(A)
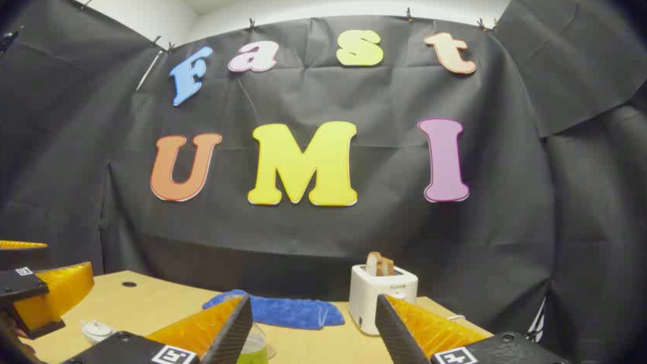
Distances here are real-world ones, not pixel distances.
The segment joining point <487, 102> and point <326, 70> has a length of 65.5 centimetres.
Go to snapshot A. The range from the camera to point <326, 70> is 92.2 centimetres.
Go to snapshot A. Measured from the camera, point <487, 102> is 72.1 centimetres away.
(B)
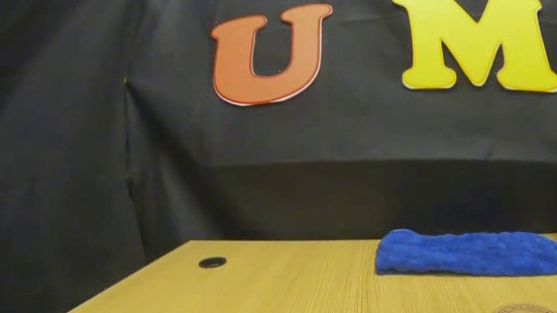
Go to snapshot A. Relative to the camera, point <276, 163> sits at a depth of 81.5 centimetres.
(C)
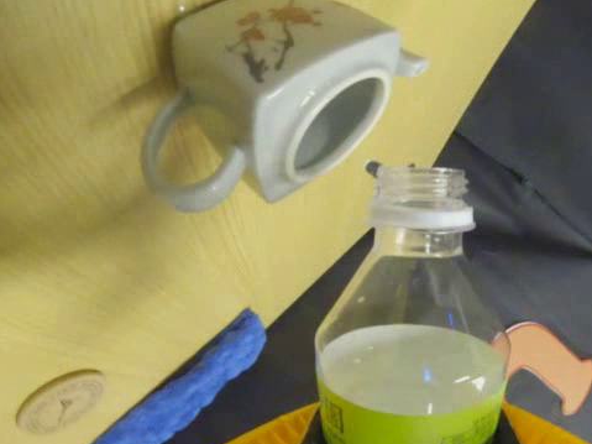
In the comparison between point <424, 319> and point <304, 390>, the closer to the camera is point <424, 319>.
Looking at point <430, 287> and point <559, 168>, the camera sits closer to point <430, 287>.
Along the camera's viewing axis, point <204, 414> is 52.5 centimetres out.
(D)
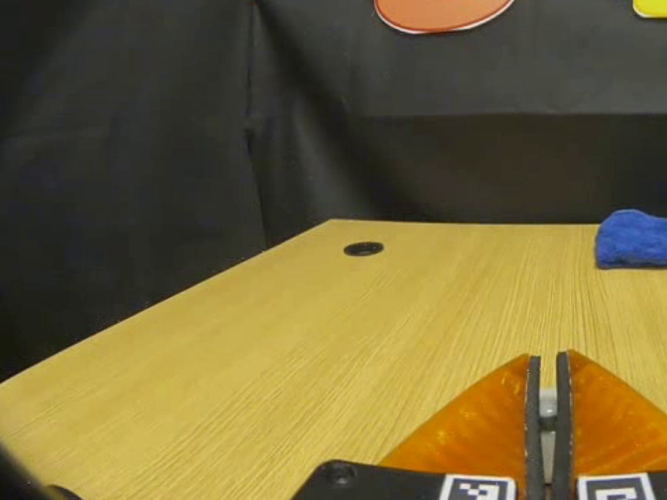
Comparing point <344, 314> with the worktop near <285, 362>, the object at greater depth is point <344, 314>.
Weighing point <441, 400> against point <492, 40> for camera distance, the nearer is point <441, 400>.
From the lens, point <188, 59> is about 75.2 centimetres away.
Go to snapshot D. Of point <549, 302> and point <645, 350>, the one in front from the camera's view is point <645, 350>.
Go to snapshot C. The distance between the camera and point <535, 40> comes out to 68.5 centimetres.
